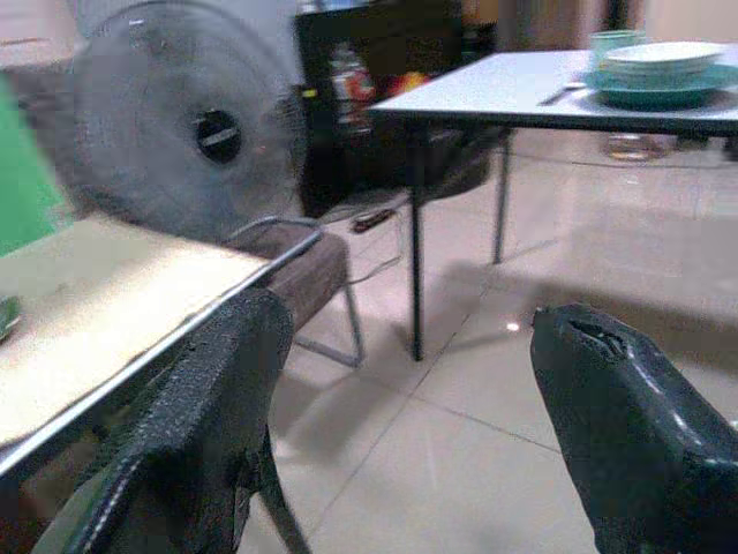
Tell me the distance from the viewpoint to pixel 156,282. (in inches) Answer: ~17 in
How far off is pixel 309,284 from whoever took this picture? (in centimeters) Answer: ~98 cm
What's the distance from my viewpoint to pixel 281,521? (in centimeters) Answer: ~60 cm
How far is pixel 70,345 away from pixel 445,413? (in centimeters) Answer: ~86 cm
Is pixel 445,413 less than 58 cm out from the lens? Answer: Nope
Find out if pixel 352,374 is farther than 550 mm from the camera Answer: Yep
